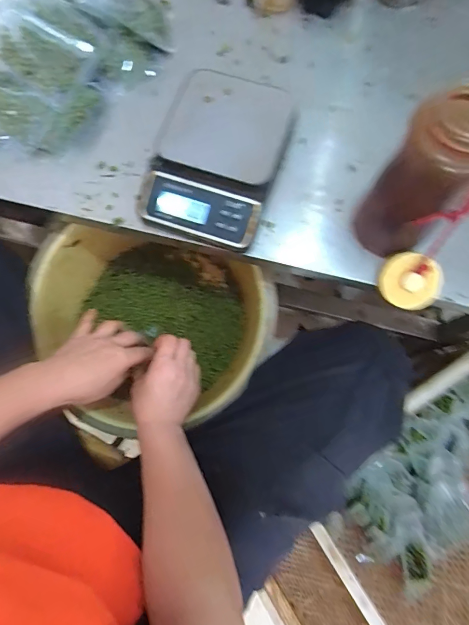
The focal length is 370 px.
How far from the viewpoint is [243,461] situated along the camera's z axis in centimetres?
41.2

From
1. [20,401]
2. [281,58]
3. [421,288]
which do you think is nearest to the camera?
[20,401]

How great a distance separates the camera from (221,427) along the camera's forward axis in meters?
0.443

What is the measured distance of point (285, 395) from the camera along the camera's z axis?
0.424 m

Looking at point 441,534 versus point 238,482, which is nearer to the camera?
point 238,482

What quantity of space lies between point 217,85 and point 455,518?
2.373 feet

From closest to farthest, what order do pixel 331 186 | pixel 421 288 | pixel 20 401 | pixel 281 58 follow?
pixel 20 401, pixel 421 288, pixel 331 186, pixel 281 58

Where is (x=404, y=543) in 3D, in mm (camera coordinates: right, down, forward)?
(268, 365, 587)

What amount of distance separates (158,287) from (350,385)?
1.285 feet

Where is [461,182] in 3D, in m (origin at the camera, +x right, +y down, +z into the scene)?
(0.201, -0.115, 0.329)

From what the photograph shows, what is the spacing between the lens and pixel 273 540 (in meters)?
0.387

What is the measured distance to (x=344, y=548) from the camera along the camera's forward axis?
2.040 feet

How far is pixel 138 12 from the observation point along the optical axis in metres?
0.526

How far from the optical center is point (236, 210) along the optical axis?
0.456 metres

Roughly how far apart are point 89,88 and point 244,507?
0.560 meters

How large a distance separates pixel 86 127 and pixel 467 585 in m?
0.861

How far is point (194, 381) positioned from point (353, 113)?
1.467 ft

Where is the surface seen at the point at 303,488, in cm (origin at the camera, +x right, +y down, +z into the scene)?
(7.0, 18.0, 38.0)

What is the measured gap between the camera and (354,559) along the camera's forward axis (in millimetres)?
612

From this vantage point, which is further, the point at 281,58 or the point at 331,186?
the point at 281,58

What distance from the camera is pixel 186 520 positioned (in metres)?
0.355

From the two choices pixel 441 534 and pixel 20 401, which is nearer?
pixel 20 401

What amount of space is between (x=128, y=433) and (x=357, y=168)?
50.2 centimetres
